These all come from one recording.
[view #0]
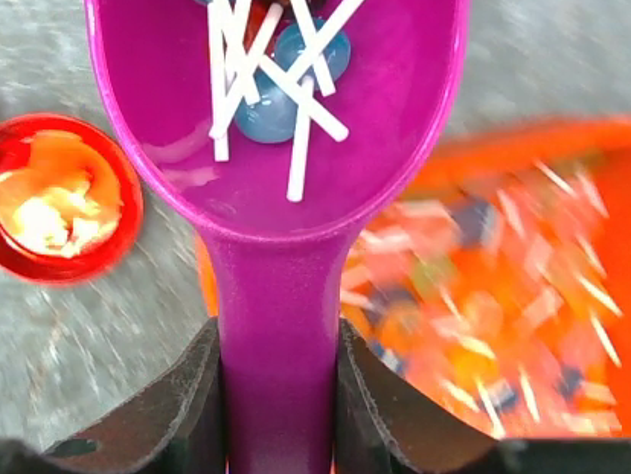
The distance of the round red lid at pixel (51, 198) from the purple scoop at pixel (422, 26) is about 6.9 inches.
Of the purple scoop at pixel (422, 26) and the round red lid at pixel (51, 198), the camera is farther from the round red lid.
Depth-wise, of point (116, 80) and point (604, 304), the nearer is point (116, 80).
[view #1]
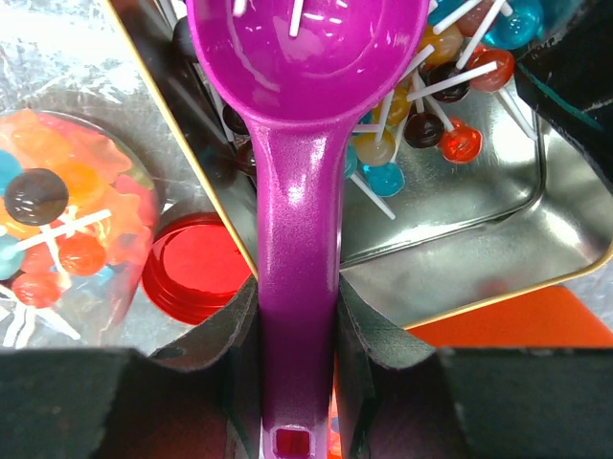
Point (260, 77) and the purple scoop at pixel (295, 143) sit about 0.8 inches from each other.
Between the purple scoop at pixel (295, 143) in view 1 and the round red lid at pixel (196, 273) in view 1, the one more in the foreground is the purple scoop.
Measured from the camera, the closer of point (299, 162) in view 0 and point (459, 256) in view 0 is point (299, 162) in view 0.
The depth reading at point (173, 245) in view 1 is 7.0 inches.
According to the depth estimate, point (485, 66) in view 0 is 10.3 inches from the camera.
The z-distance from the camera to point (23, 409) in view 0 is 9.7 inches.
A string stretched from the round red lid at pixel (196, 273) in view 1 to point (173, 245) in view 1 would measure 0.8 inches.
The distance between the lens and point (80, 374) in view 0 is 9.8 inches.
